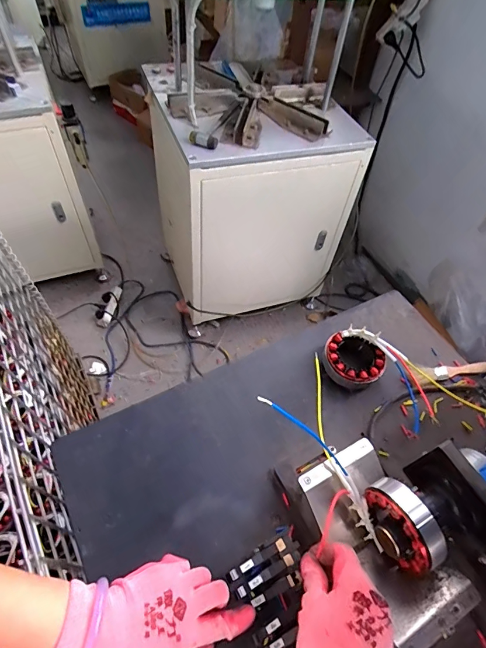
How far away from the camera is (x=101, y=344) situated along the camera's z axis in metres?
1.57

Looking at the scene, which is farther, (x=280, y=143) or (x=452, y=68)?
(x=452, y=68)

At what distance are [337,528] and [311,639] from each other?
6.00 inches

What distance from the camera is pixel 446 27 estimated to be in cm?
141.4

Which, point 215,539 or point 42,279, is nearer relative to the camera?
point 215,539

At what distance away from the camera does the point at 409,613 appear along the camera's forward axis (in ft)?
1.22

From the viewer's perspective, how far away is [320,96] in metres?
1.19

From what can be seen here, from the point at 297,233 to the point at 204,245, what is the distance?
313mm

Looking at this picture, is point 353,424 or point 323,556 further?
point 353,424

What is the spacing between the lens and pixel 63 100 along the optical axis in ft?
5.24

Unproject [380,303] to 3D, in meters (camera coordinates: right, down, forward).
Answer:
(0.236, -0.035, 0.662)

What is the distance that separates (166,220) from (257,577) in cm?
126.0

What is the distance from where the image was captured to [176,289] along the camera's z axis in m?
1.70

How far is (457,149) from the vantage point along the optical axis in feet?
6.39

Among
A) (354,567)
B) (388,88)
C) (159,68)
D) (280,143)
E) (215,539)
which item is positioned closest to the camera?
(354,567)

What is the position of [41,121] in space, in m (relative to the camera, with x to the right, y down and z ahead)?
(-0.616, -0.621, 1.180)

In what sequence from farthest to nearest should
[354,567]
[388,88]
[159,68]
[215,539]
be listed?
[388,88]
[159,68]
[215,539]
[354,567]

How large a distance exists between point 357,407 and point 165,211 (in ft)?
3.76

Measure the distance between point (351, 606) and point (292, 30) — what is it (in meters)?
1.62

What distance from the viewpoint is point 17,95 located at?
3.821 ft

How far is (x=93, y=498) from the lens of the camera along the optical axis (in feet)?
1.51

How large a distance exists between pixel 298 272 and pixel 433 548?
3.681 ft

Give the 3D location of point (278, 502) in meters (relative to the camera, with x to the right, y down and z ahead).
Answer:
(0.043, 0.219, 0.473)
